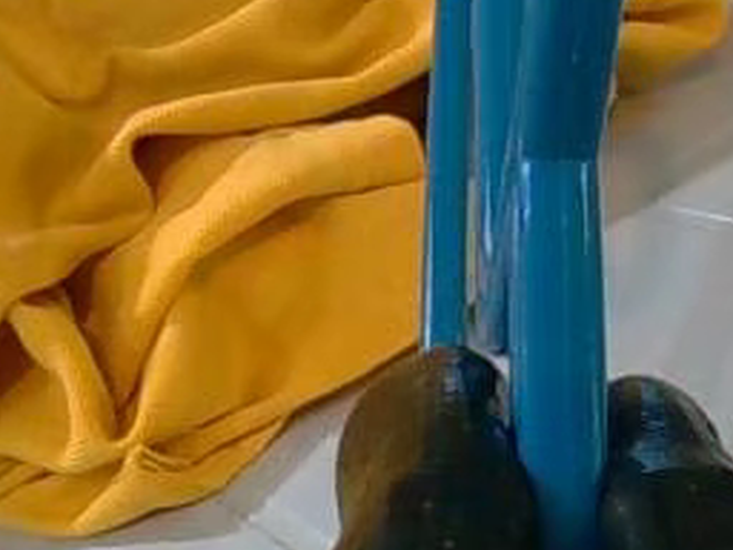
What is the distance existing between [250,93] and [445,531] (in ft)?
0.65

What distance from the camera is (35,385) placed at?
0.729 ft

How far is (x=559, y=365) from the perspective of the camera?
7.9 centimetres

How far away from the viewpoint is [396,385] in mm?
87

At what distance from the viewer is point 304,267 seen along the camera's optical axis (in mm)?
228

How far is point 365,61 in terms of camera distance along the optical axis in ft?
0.87

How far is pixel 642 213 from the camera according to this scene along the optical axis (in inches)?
10.06

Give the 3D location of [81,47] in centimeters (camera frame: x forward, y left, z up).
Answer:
(25.8, 6.1, 4.8)

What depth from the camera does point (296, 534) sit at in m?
0.20

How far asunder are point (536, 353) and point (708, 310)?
0.15 metres

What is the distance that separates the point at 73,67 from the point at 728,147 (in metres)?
0.15

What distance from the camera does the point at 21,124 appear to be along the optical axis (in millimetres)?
239

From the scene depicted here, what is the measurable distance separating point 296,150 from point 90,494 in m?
0.08

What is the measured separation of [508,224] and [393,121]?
15.9 cm

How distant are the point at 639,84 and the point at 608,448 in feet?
0.81

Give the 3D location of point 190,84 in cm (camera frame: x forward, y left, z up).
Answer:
(26.1, 3.8, 4.1)

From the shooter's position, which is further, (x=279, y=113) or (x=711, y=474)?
(x=279, y=113)

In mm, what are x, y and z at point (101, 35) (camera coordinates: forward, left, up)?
(262, 57, 52)

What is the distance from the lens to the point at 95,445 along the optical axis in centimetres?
20.9
